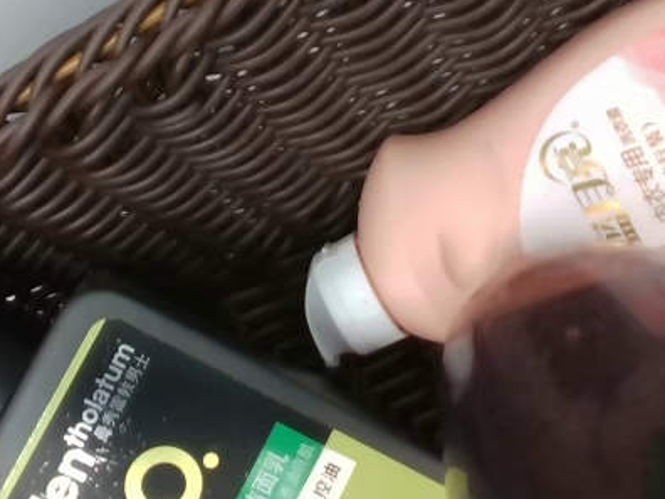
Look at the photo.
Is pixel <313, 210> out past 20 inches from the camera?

nope

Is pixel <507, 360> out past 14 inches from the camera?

nope

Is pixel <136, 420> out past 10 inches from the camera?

nope

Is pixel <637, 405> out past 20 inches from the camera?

nope

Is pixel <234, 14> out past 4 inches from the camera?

yep

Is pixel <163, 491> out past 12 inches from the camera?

nope

